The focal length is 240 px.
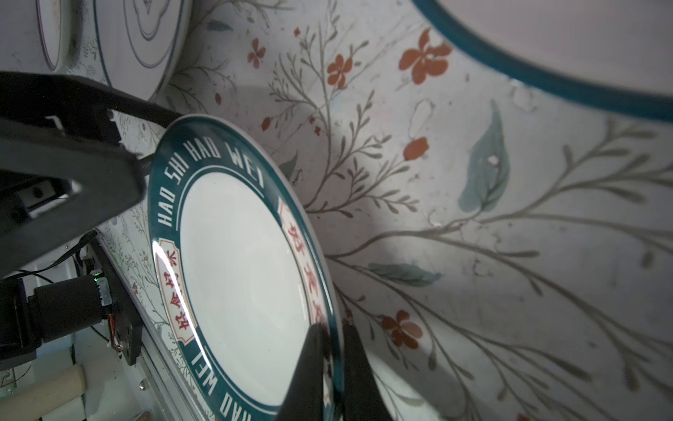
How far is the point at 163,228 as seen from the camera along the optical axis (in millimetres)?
168

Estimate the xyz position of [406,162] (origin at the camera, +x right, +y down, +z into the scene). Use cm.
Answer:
(2.7, -1.5, 8.8)

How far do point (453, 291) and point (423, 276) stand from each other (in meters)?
0.01

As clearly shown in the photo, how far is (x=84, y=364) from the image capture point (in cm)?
52.5

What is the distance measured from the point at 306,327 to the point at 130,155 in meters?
0.09

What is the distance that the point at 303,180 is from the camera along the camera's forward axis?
116 millimetres

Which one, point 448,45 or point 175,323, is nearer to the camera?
point 448,45

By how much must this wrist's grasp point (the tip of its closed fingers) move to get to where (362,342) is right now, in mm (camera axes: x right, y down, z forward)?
(14, 7, 10)

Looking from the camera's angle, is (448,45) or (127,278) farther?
(127,278)

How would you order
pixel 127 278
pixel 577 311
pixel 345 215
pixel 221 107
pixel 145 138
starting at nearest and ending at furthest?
pixel 577 311 < pixel 345 215 < pixel 221 107 < pixel 145 138 < pixel 127 278

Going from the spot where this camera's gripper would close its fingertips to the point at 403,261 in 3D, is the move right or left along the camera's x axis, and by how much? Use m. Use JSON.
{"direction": "right", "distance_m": 0.028}

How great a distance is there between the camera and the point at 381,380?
10.1 centimetres

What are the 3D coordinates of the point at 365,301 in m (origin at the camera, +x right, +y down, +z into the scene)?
(0.014, 0.039, 0.102)

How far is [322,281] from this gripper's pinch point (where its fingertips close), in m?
0.03

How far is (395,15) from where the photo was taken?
8.5 centimetres

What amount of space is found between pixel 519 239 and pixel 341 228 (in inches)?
2.49

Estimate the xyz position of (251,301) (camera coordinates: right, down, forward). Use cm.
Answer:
(-4.8, 5.3, 13.6)

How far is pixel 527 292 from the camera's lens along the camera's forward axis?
7.1cm

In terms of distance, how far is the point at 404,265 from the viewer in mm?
91

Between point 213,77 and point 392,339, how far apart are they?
173mm

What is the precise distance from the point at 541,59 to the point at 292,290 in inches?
4.71

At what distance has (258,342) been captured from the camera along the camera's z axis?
0.14 metres

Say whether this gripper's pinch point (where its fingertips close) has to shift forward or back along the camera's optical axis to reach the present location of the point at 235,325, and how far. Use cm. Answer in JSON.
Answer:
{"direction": "forward", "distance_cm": 5.4}

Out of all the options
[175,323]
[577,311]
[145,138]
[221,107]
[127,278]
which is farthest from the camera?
[127,278]

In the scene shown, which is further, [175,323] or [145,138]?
[145,138]

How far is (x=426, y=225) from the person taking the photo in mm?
86

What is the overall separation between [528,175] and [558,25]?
37 mm
